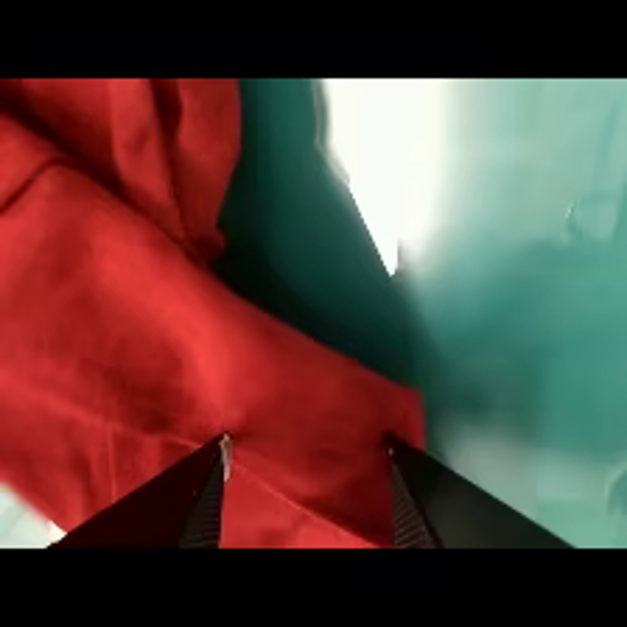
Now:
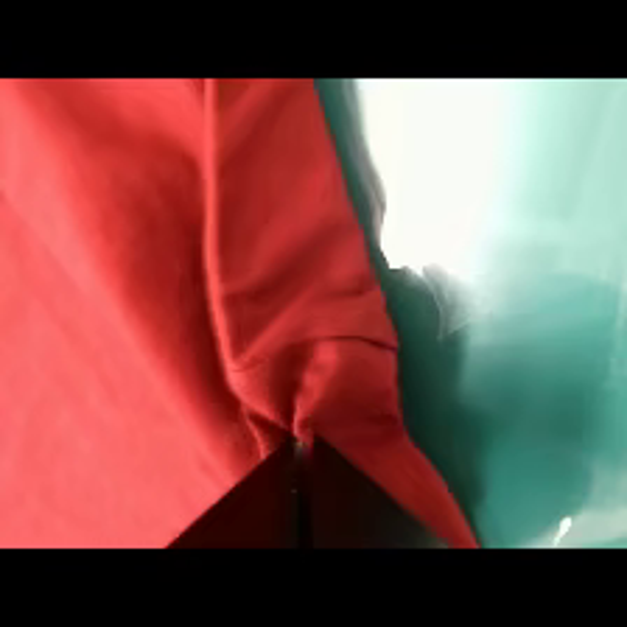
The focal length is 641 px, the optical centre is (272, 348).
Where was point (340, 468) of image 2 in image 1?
on the gripper
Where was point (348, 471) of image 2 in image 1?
on the gripper
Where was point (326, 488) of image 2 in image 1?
on the gripper
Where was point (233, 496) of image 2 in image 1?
on the gripper
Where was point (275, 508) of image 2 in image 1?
on the gripper
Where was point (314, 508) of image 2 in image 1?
on the gripper
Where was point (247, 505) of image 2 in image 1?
on the gripper
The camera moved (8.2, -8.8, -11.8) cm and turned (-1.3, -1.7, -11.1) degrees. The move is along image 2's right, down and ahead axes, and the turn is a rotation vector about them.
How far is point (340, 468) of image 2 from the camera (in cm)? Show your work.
Same point in image 1: it moves with the camera, so can't triangulate
Estimated depth ≈ 14.0 cm
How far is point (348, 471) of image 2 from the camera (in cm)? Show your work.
Same point in image 1: it moves with the camera, so can't triangulate
Estimated depth ≈ 13.8 cm
